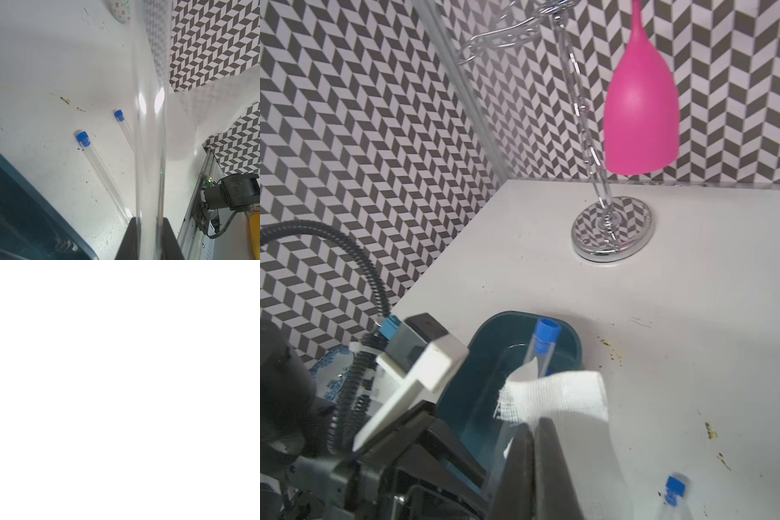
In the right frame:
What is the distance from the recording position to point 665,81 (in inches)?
11.54

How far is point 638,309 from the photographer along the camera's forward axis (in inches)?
16.48

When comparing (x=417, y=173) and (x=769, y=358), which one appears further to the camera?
(x=417, y=173)

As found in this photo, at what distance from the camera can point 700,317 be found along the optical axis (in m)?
0.378

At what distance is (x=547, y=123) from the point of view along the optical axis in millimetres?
658

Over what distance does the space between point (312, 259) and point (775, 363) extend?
2.407 feet

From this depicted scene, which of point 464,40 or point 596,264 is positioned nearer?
point 596,264

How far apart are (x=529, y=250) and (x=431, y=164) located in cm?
34.0

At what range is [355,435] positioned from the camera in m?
0.187

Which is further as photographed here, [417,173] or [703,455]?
[417,173]

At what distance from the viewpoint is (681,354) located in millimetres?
356

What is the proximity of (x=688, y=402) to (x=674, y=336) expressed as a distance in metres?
0.079

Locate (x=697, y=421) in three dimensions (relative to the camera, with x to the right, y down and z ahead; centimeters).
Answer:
(18.6, 15.9, 30.3)

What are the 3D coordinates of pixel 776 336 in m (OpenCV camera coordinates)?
(0.290, 0.081, 0.331)

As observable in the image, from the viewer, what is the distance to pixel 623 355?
0.381 m

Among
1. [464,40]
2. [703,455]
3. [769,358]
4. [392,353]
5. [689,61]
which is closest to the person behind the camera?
[392,353]

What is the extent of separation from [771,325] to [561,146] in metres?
0.493

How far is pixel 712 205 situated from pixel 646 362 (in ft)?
0.981

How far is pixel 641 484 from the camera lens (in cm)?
28.5

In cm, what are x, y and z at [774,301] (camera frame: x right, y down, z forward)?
(30.9, 4.7, 35.9)

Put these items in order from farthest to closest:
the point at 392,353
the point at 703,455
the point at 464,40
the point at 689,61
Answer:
the point at 464,40, the point at 689,61, the point at 703,455, the point at 392,353

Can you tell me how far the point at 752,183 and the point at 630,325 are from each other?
0.307 m

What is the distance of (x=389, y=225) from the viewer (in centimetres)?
67.1
